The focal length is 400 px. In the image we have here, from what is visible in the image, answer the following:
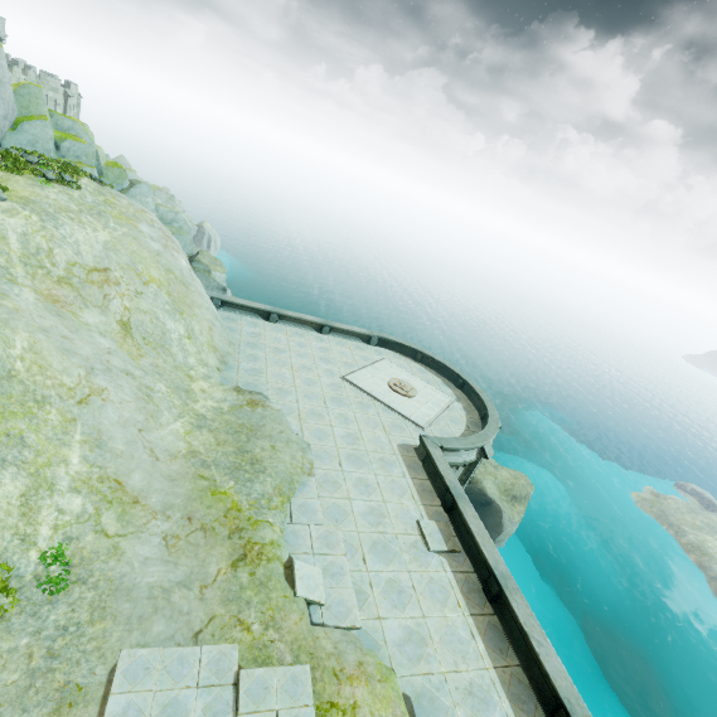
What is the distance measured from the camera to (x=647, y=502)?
1741 inches

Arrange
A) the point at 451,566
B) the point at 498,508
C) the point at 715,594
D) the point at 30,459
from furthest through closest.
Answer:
the point at 715,594
the point at 498,508
the point at 451,566
the point at 30,459

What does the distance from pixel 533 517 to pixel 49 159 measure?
150ft

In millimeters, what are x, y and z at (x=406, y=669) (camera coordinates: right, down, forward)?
(1274, 8271, 10531)

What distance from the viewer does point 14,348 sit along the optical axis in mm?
11124

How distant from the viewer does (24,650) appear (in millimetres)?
7823

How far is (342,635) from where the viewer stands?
10.3 meters

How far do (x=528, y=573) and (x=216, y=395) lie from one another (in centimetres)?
2791

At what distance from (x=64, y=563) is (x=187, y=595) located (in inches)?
112

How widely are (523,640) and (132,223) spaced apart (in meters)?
23.9

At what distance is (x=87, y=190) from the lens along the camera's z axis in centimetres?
2002

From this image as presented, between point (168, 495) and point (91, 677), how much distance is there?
185 inches

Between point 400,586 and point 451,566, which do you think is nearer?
point 400,586

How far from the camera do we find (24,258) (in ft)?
46.7

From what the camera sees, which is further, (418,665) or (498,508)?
(498,508)

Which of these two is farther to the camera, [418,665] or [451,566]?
[451,566]

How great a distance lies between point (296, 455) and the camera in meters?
15.9

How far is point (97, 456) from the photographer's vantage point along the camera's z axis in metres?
11.6

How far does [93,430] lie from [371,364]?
16968 millimetres

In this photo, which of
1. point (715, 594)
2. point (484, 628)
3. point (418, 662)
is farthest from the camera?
point (715, 594)

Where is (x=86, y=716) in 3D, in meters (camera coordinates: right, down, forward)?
(-5.01, 6.60, 7.34)

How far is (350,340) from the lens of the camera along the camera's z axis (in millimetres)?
29252

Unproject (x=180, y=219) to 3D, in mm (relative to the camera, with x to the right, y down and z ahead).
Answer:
(-12813, -9956, 29408)
